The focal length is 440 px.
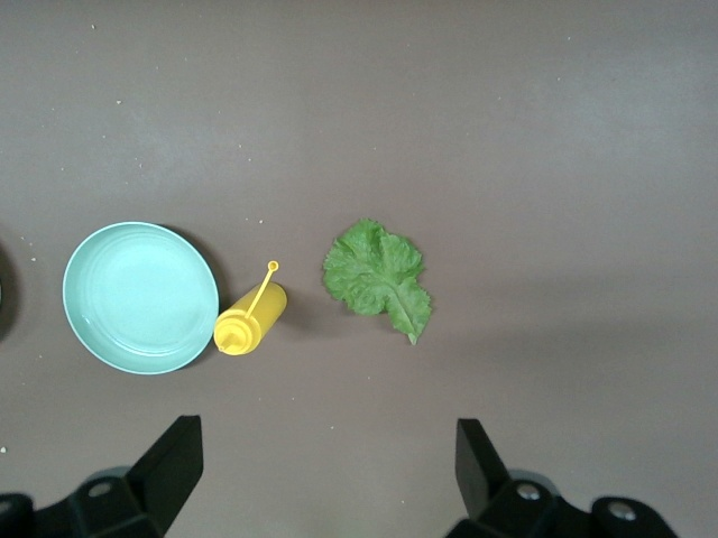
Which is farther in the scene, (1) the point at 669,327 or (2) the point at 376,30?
(1) the point at 669,327

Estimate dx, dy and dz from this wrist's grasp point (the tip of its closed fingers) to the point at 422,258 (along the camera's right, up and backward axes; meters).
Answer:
(0.087, 0.076, -0.387)

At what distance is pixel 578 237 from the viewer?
542 millimetres

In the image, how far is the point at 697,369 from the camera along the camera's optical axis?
22.36 inches

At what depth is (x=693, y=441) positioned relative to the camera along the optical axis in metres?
0.585

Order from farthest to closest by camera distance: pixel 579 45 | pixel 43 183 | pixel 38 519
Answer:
pixel 43 183 → pixel 579 45 → pixel 38 519

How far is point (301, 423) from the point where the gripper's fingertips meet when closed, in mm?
463

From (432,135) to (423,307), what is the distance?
0.214 meters

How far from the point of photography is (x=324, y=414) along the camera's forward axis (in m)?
0.592

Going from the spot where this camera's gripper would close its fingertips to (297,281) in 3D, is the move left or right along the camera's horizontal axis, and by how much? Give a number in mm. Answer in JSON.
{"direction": "left", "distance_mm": 72}

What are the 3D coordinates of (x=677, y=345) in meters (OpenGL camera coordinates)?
(0.413, -0.098, -0.563)

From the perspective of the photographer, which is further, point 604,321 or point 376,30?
point 604,321

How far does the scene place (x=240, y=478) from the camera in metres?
0.613

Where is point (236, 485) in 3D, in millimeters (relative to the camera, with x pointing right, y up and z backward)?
(-179, -307, -615)

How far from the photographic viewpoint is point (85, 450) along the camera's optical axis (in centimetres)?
61.0

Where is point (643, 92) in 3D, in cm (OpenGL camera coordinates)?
(33.5, 21.3, -51.1)

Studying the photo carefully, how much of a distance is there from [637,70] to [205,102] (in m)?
0.516

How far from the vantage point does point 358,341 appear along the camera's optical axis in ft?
1.879

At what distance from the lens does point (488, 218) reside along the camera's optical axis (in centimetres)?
54.0

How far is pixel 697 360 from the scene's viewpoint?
1.857 ft

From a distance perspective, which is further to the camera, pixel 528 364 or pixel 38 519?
pixel 528 364

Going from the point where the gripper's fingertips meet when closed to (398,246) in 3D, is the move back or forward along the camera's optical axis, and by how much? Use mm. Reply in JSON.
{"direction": "forward", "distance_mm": 367}

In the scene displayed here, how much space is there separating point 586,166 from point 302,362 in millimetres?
436

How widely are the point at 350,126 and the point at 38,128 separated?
387 mm

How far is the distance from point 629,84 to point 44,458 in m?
0.919

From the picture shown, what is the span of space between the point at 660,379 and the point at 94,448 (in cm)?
78.4

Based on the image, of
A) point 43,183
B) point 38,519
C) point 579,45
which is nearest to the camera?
point 38,519
